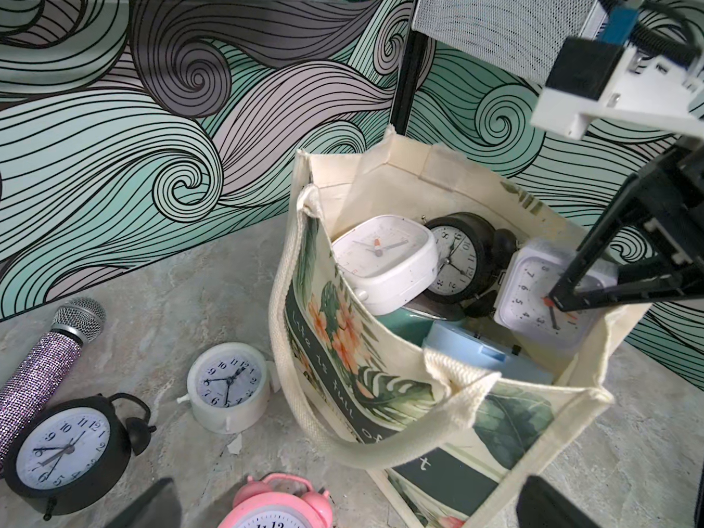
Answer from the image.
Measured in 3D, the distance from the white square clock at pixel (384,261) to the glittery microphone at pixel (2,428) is 38.8cm.
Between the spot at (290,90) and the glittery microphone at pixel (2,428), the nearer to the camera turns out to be the glittery microphone at pixel (2,428).
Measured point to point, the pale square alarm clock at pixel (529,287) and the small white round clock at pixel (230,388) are 31.2cm apart.
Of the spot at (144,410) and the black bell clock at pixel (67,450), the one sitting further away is the spot at (144,410).
